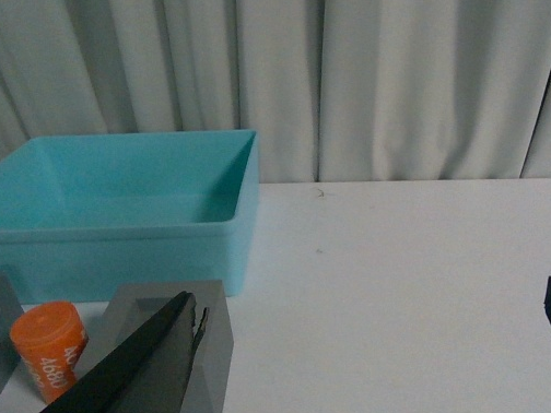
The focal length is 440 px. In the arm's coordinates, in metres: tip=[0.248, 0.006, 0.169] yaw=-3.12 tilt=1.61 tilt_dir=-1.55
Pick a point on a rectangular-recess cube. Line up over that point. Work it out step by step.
Rectangular-recess cube: at (203, 368)
Spot straight below the gripper: below the image
Offset right in the image ≈ -0.093 m
Offset up in the image ≈ 0.136 m
Image right, in the arm's axes = (cos(yaw), sin(yaw)) = (cos(-3.12), sin(-3.12)) = (-1.000, -0.022)
Image up, in the arm's axes = (-sin(yaw), cos(yaw)) = (0.022, -1.000)
Move = offset right × image right + offset up × image up = -0.093 × (-1.000, -0.022) + 0.136 × (0.022, -1.000) = (0.096, -0.134) m
New position = tip + move = (0.248, 0.006) + (0.096, -0.134) = (0.344, -0.128) m
Distance to move = √(0.096² + (-0.134)²) = 0.165 m
Lined up before moving (within 0.02 m)? 0.165 ≥ 0.02, so no
